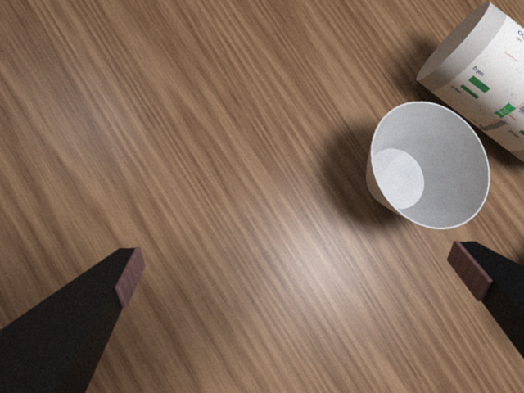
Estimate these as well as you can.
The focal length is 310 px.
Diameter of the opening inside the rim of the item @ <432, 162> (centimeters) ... 8.6
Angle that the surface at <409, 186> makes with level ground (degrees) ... 0
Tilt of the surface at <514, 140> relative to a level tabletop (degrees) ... 83
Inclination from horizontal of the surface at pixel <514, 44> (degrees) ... 12
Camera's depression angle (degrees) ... 74
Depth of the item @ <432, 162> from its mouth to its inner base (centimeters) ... 4.0
